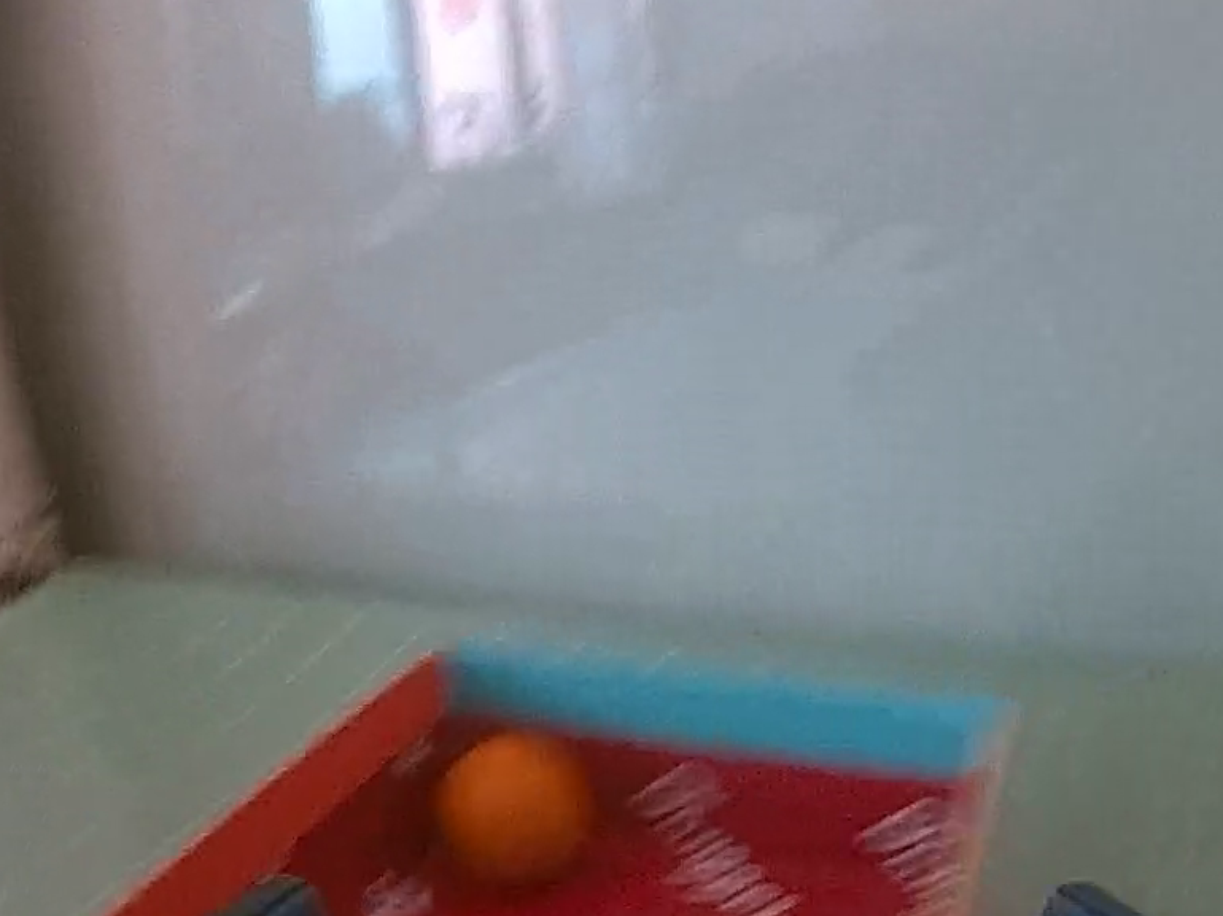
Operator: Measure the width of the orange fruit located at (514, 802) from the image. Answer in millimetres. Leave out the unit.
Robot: 42
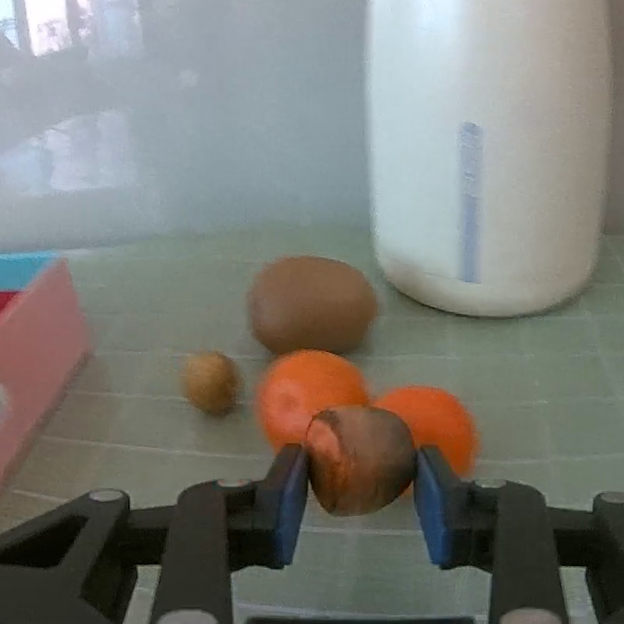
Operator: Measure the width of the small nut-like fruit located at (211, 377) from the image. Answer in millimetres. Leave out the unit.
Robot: 25
